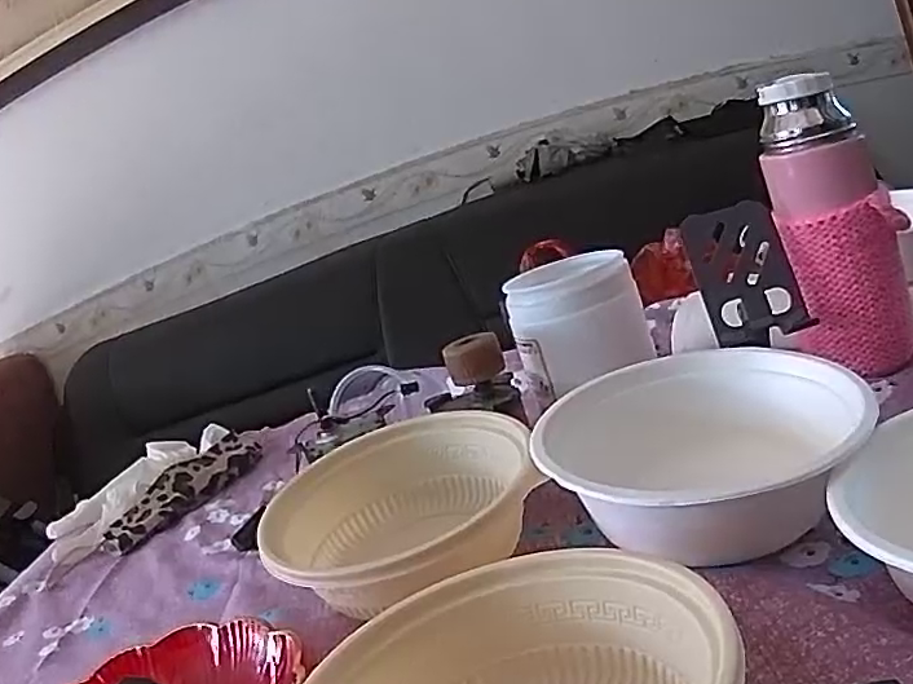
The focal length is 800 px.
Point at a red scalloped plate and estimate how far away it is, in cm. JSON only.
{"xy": [232, 678], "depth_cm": 35.3}
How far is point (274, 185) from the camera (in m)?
1.736
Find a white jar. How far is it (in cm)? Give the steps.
Pixel: (576, 316)
Edges: (516, 343), (640, 301)
Size in pixels = √((640 - 516)² + (343 - 301)²) = 131 px
Actual size ≈ 8.1 cm
Distance from the camera = focal length × actual size / size in pixels = 800 × 8.1 / 131 = 49.5 cm
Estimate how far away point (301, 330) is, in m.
1.607
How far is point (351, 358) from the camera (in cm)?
160.1
